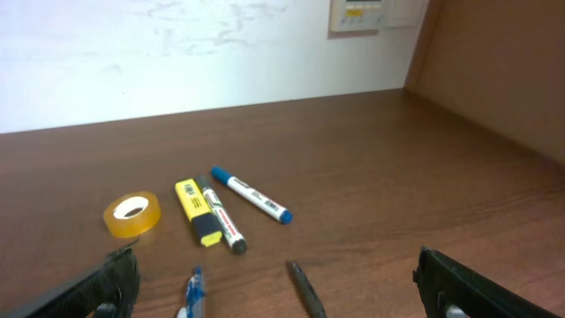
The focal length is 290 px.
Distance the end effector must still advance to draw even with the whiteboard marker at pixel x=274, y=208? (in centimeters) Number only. 20
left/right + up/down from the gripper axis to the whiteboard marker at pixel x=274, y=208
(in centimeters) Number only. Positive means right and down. [-1, 12]
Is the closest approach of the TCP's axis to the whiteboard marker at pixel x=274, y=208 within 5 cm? no
